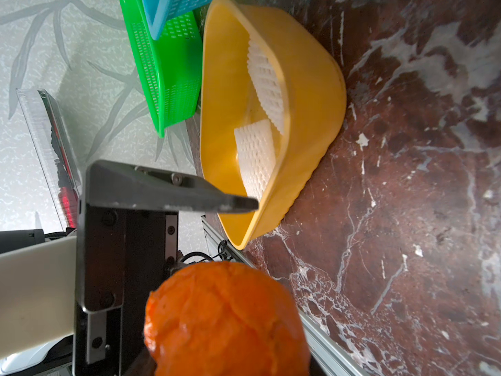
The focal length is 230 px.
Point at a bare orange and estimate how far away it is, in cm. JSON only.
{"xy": [226, 335], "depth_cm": 6.2}
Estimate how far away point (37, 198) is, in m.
0.658
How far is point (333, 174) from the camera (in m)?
0.212
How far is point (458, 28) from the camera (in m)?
0.114
